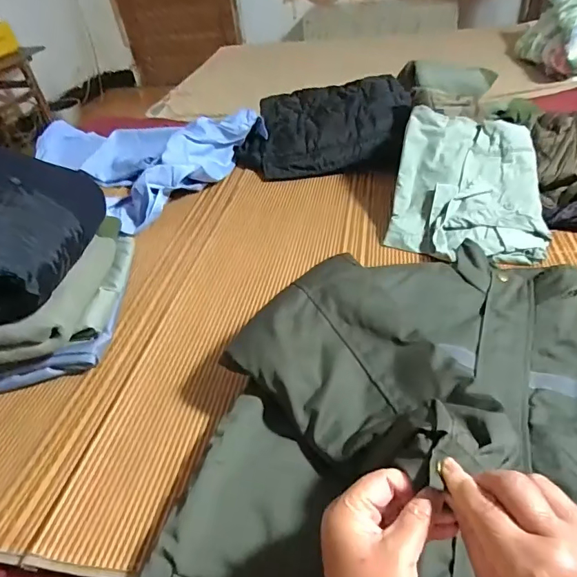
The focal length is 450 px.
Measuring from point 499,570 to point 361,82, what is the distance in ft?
3.496

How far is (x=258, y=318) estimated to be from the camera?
0.562 meters

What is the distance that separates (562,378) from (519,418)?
0.086 meters

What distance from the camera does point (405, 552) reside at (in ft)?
0.960

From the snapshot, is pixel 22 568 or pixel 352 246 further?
pixel 352 246

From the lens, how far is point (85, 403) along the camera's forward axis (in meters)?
0.581

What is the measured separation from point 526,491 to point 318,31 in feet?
8.592

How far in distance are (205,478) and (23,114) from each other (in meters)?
2.517

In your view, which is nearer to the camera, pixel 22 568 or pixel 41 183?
pixel 22 568

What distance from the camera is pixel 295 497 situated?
0.432 meters

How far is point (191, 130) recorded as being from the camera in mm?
1005

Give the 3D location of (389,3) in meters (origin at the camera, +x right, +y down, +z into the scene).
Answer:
(0.526, -1.483, 2.350)

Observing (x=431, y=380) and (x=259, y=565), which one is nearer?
(x=259, y=565)

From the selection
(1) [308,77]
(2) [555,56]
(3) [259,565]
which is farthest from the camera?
(1) [308,77]

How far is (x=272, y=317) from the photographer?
1.795 ft

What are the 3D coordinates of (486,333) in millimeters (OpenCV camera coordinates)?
(249, 56, 572)

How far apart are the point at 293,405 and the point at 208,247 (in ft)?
1.433

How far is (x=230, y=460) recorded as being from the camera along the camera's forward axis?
0.458m

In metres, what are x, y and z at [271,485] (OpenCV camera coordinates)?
(-0.017, 0.190, 0.440)

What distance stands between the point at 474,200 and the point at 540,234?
0.120 m

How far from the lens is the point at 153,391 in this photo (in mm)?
591

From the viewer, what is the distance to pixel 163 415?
1.850 ft

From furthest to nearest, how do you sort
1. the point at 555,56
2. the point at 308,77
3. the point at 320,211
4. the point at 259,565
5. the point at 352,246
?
the point at 308,77
the point at 555,56
the point at 320,211
the point at 352,246
the point at 259,565
